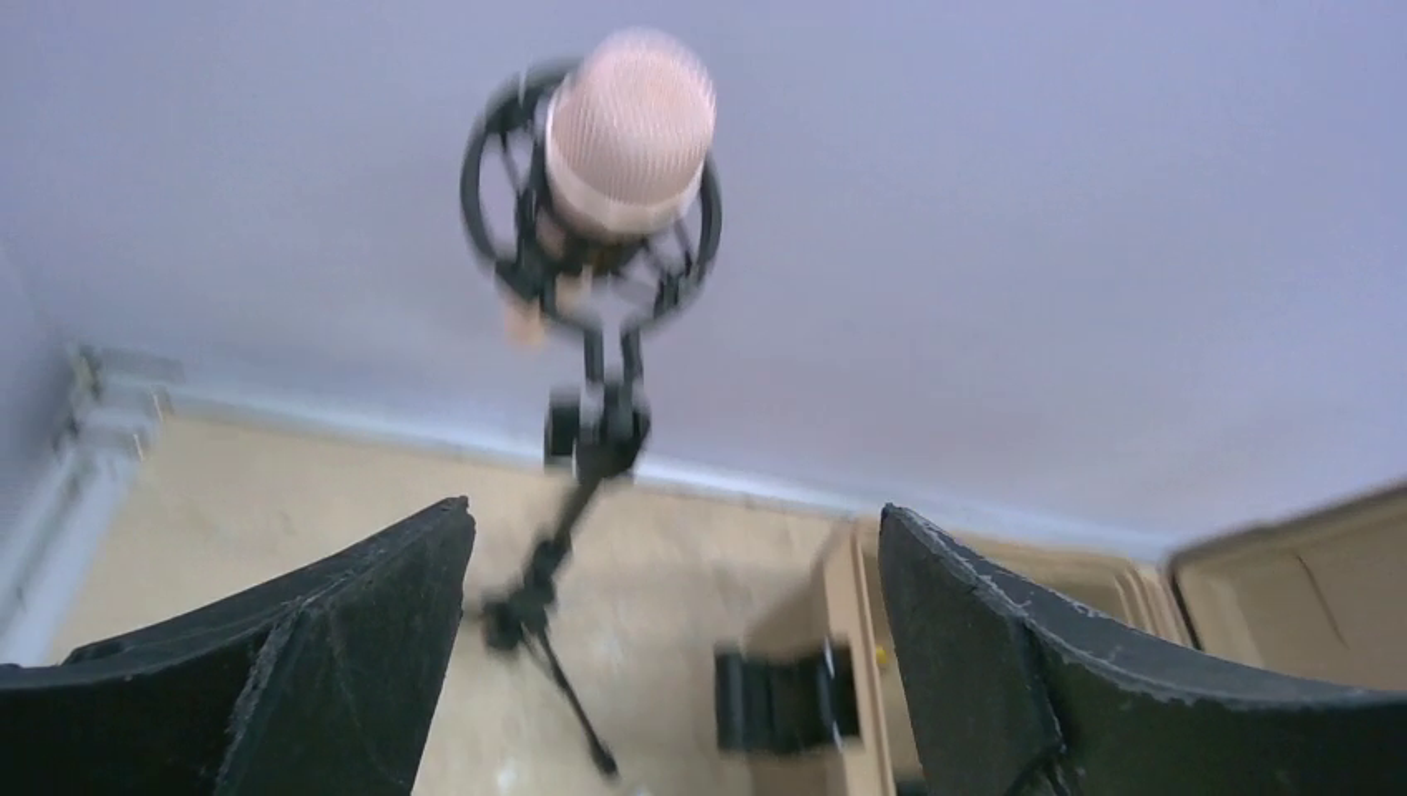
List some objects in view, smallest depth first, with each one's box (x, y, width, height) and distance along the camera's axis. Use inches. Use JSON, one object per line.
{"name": "pink microphone", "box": [504, 28, 213, 319], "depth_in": 7.8}
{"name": "black plastic part", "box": [544, 393, 38, 75], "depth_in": 9.5}
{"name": "black microphone stand", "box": [460, 61, 262, 718], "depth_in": 9.6}
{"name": "black plastic part", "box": [574, 395, 76, 86], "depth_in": 9.7}
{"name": "black plastic part", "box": [715, 642, 144, 114], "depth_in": 14.4}
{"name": "cardboard box", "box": [743, 521, 443, 275], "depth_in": 14.7}
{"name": "black plastic part", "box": [481, 486, 108, 167], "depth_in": 16.3}

